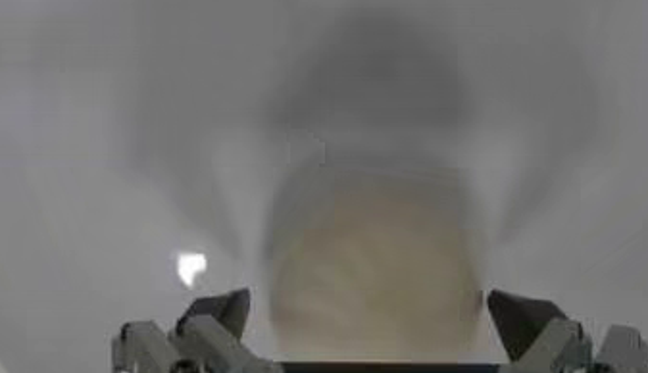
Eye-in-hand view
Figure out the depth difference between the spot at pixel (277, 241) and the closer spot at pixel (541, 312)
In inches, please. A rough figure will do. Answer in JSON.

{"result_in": 2}

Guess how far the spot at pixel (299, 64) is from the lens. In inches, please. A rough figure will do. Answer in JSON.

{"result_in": 10}

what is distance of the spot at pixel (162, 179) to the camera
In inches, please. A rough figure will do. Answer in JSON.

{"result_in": 10}

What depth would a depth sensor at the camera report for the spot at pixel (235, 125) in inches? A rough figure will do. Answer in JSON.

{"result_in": 10}

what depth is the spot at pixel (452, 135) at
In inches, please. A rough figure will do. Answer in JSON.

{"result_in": 10}

